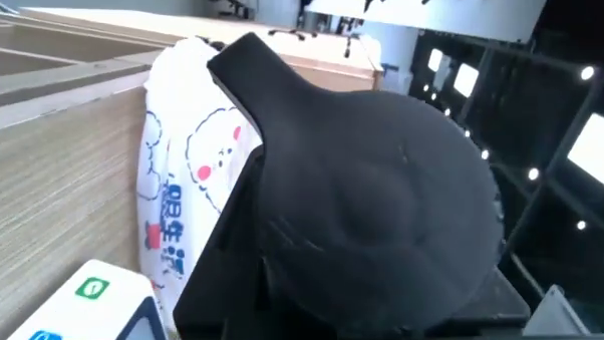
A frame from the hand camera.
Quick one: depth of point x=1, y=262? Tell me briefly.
The z-distance from the camera to point x=1, y=262 is 18.2cm.
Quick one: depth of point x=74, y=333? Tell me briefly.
The z-distance from the camera to point x=74, y=333 is 20.2cm.
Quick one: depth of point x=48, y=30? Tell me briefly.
The z-distance from the camera to point x=48, y=30 is 73.2cm.
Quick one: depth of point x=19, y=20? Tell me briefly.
The z-distance from the camera to point x=19, y=20 is 78.1cm.
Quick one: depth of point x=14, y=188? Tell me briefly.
The z-distance from the camera to point x=14, y=188 is 18.1cm.
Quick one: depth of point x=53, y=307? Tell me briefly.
The z-distance from the camera to point x=53, y=307 is 21.1cm.
